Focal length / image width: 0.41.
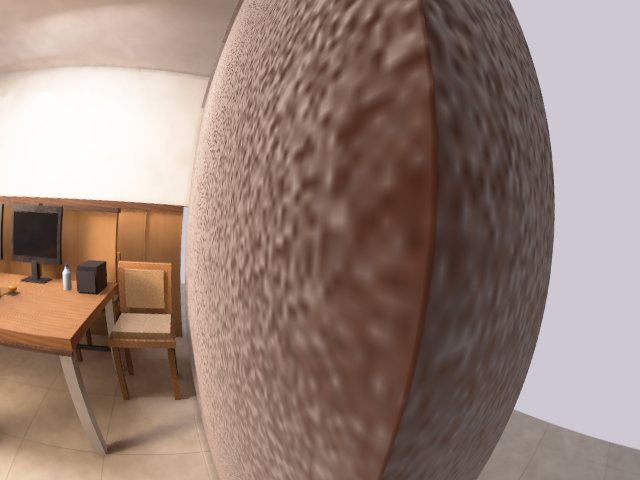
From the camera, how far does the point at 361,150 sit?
0.343ft

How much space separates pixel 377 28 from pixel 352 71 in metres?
0.027

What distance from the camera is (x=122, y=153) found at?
2.085m

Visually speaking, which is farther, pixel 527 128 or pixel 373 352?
pixel 527 128

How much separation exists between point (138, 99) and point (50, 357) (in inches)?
108.36

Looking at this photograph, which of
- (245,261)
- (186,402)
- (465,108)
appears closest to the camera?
(465,108)

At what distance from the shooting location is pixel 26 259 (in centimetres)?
107.4

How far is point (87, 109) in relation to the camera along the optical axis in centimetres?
177.8

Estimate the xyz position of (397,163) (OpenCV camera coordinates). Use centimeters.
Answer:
(2.7, -2.7, 8.7)

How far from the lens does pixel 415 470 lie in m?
0.091

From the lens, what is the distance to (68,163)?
5.751ft

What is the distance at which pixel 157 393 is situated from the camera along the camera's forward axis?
4.760 ft

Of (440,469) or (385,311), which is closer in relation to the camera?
(385,311)

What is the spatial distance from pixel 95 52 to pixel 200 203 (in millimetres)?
2710

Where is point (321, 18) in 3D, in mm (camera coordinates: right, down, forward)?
(1, -164, 145)

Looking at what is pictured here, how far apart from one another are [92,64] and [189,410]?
11.725 ft

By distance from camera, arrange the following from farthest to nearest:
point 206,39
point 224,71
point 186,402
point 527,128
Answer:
1. point 206,39
2. point 186,402
3. point 224,71
4. point 527,128

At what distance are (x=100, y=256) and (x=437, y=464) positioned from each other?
231.5 cm

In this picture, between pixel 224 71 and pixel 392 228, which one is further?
pixel 224 71

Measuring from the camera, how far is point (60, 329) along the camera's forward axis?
0.716m

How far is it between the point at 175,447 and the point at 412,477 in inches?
64.92

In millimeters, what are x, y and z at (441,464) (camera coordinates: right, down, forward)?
(77, 142, 109)

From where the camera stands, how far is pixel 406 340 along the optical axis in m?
0.079
